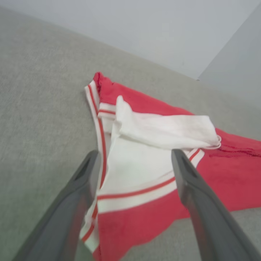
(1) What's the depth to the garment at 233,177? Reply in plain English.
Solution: In this image, the depth of the garment at 233,177 is roughly 23.6 cm.
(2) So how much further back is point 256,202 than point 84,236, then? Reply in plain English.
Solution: The depth gap between point 84,236 and the farther point 256,202 is 10.3 cm.
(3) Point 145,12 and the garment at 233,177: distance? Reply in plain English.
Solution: A straight line from point 145,12 to the garment at 233,177 would be 48.6 cm long.
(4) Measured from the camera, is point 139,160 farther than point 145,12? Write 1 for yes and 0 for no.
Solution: 0
